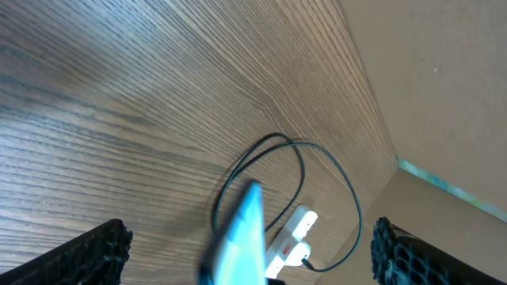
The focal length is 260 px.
The gripper-frame move from the fingertips to the white adapter is six centimetres right, thirty-one centimetres down and twenty-seven centimetres forward.
